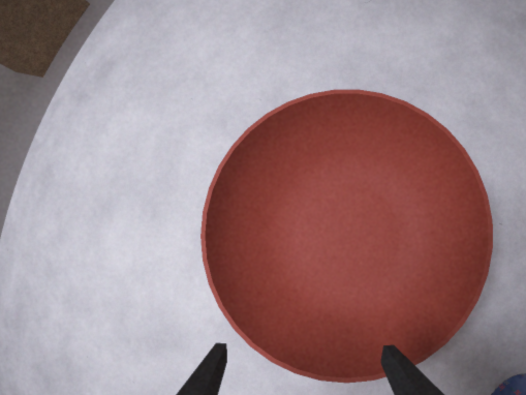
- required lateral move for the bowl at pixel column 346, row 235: Right
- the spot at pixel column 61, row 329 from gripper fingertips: 0.281 meters
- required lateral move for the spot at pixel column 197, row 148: Left
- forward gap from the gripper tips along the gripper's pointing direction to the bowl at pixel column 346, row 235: 0.088 meters
